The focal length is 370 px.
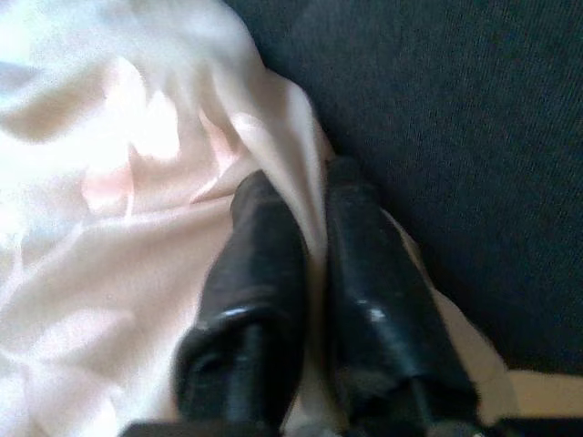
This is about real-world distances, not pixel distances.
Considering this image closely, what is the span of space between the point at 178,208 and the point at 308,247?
0.135ft

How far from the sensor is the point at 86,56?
0.318ft

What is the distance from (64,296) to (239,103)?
59 millimetres

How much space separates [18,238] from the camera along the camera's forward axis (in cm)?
8.7

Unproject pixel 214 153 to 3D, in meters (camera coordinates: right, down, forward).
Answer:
(-0.019, -0.015, 0.091)

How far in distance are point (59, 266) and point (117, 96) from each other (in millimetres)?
45

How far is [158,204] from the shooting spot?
0.296 feet

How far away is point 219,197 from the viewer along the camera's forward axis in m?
0.09

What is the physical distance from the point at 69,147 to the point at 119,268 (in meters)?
0.04

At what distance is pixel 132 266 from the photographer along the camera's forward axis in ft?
0.28

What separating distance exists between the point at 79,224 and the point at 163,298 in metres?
0.03

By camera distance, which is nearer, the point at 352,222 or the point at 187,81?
the point at 352,222

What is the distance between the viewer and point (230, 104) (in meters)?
0.09

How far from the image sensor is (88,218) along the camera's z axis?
90mm

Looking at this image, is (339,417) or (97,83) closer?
(339,417)

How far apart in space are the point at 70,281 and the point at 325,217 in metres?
0.06

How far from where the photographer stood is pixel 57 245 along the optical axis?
0.286 feet

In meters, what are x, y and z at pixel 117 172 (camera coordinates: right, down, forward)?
(-0.044, -0.011, 0.093)

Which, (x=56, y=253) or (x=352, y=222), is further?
(x=56, y=253)

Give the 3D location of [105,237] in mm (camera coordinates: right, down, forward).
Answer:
(-44, 5, 87)

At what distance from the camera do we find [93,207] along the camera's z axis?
9.1 centimetres
